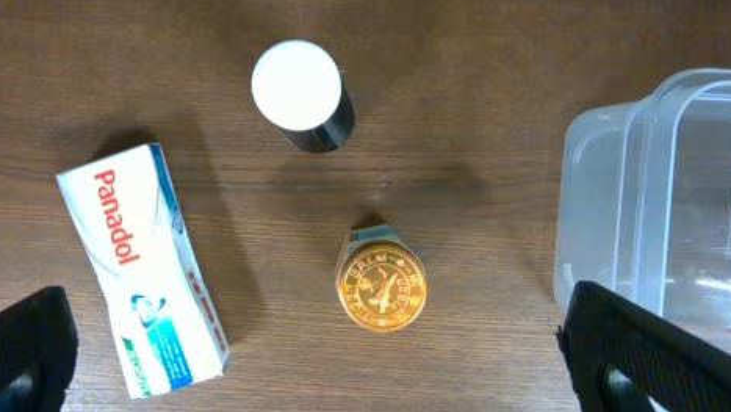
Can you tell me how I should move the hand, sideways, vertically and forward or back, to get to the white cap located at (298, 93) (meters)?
Left by 0.008 meters, up by 0.008 meters, forward by 0.090 meters
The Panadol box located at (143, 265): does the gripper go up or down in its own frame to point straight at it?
Down
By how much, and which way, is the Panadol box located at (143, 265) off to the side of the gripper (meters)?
Left by 0.088 meters
